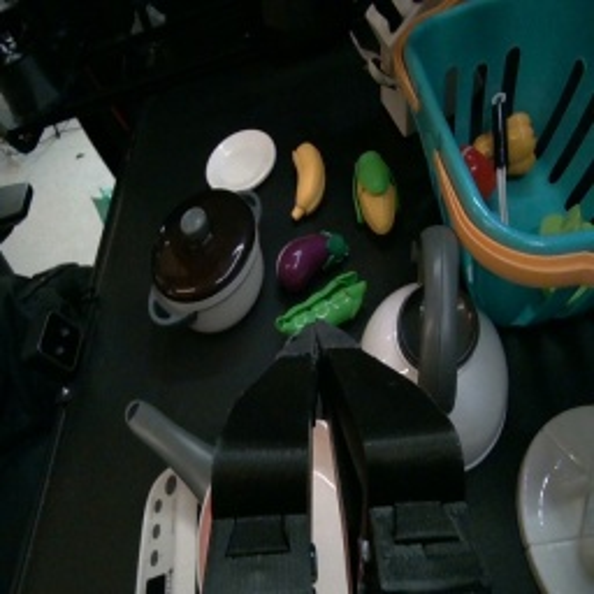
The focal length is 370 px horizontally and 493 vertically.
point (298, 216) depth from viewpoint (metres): 0.456
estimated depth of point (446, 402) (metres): 0.213
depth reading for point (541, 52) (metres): 0.369
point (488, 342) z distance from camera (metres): 0.266
